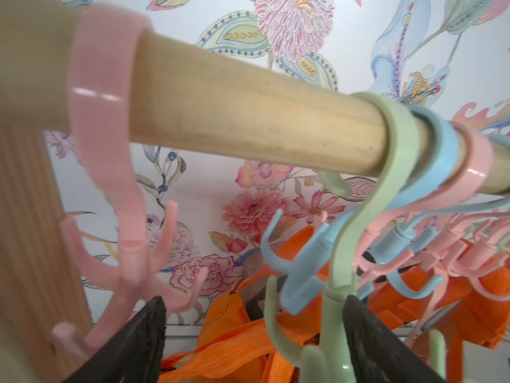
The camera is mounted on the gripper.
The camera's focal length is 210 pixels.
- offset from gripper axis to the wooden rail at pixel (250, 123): 0.2 centimetres to the left, then 7.6 centimetres up.
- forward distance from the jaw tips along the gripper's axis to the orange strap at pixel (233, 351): 2.2 centimetres.
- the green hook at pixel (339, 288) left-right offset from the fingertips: 3.9 centimetres to the right.
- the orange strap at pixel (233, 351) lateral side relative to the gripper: Left.
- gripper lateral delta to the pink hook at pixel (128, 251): 5.0 centimetres to the left.
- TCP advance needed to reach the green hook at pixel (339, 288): 0.7 centimetres.
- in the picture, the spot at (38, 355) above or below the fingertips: Below.
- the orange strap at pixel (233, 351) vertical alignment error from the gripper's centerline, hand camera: 7.3 centimetres down.
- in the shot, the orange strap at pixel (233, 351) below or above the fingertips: Below.
